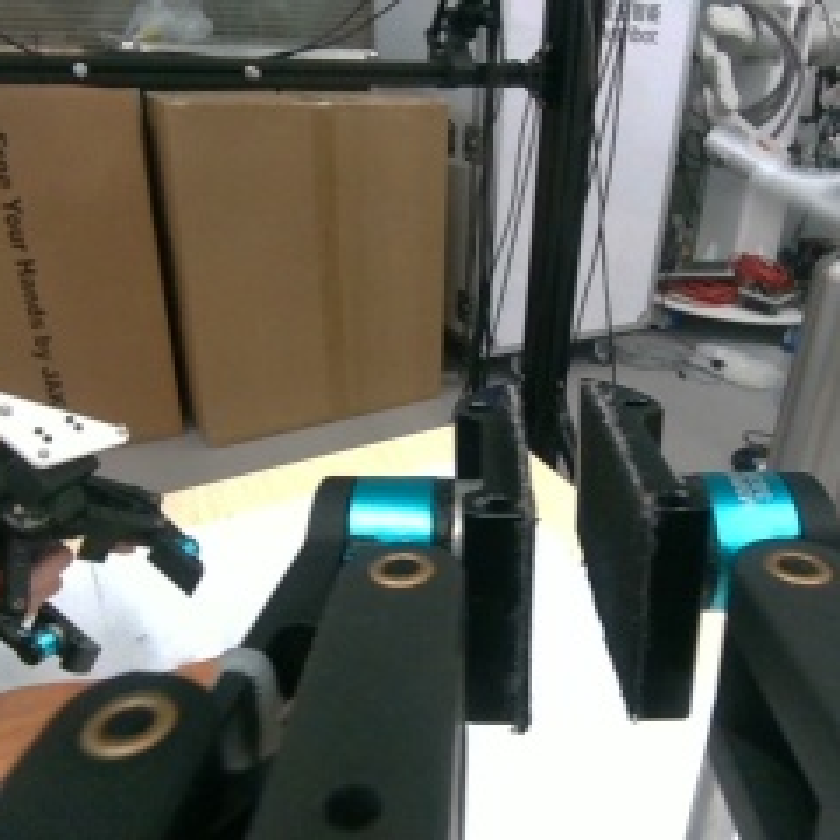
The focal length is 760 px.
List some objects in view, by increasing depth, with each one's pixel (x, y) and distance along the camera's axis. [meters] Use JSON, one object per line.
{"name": "brown cardboard box", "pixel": [306, 232], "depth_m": 2.070}
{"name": "whiteboard", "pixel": [656, 71], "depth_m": 2.459}

